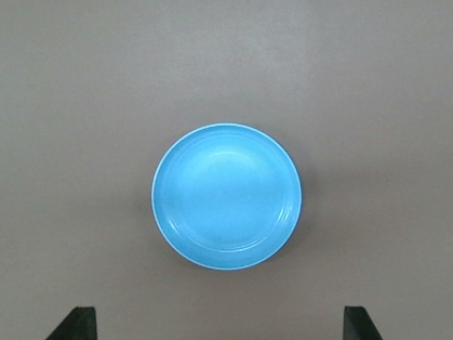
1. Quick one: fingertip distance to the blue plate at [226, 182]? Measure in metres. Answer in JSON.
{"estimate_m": 0.409}
